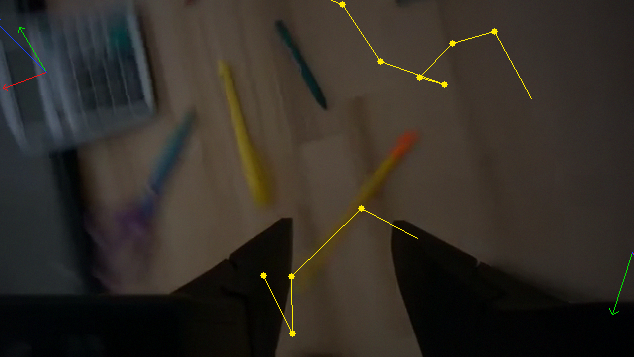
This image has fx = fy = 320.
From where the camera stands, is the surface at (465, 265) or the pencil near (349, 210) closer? It looks like the surface at (465, 265) is nearer.
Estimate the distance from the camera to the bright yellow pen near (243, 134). 0.286 metres or so.
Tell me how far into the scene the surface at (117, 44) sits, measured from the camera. 0.312 metres from the camera.
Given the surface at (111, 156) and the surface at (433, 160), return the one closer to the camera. Pretty sure it's the surface at (433, 160).
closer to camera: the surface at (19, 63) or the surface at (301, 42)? I'd say the surface at (301, 42).
